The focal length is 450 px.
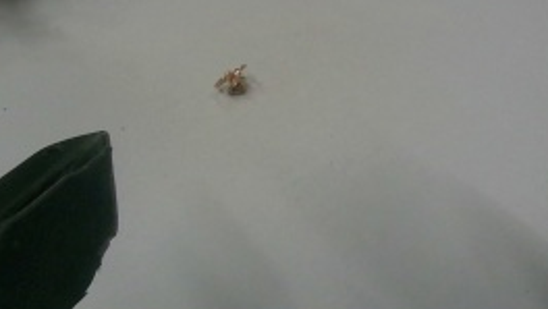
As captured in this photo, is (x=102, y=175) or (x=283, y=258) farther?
(x=283, y=258)

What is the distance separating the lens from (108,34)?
10.82 inches

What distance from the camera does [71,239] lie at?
0.073 meters

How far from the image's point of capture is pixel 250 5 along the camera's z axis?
0.275 metres

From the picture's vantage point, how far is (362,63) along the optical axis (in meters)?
0.221

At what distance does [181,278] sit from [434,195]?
0.094 meters

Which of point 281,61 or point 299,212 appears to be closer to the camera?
point 299,212

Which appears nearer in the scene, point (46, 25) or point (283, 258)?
point (283, 258)

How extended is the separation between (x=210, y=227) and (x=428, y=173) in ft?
0.277

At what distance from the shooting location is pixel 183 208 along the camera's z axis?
177 millimetres

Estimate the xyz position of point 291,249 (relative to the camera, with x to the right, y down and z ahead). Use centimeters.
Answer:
(0.6, 3.3, 15.8)

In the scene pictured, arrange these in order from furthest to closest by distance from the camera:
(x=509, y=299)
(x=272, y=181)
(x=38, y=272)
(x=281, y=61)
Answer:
(x=281, y=61) → (x=272, y=181) → (x=509, y=299) → (x=38, y=272)

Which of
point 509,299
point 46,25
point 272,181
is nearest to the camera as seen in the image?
point 509,299

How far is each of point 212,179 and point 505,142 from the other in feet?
0.385

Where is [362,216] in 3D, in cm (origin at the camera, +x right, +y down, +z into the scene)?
(3.2, 2.2, 16.3)

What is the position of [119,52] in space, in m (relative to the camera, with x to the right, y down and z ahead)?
(-0.089, -0.059, 0.258)

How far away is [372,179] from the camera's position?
0.173m

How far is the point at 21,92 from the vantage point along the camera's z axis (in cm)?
24.6

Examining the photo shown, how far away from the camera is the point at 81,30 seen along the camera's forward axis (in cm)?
28.2

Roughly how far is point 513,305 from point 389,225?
0.044 metres

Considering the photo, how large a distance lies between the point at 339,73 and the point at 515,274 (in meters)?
0.118

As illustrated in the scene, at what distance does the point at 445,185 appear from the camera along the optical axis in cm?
16.6

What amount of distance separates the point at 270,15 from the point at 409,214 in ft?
0.506
